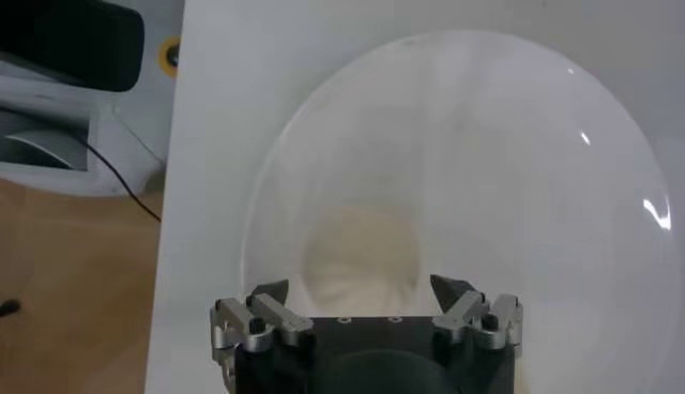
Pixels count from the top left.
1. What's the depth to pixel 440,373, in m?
~0.128 m
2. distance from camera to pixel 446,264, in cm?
~25.7 cm
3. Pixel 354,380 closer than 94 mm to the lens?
no
